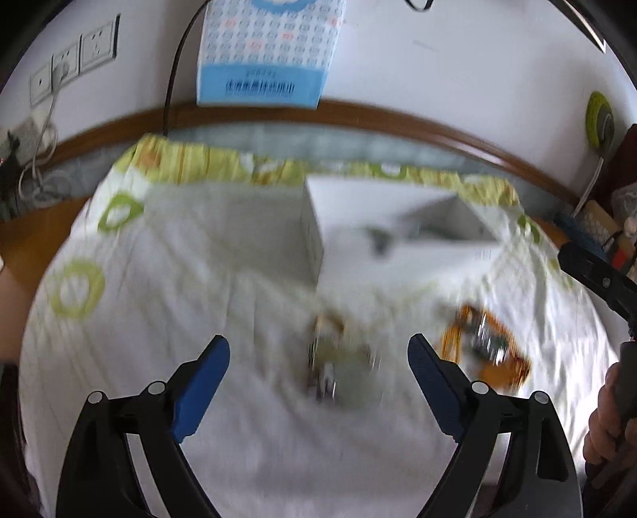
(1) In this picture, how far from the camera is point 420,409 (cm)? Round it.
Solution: Point 420,409 sits about 13 cm away.
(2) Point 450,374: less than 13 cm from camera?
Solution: Yes.
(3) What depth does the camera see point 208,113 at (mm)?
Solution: That's 251 mm.
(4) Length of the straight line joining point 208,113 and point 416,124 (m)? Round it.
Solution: They're about 0.30 m apart.
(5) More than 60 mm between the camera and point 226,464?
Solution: Yes.
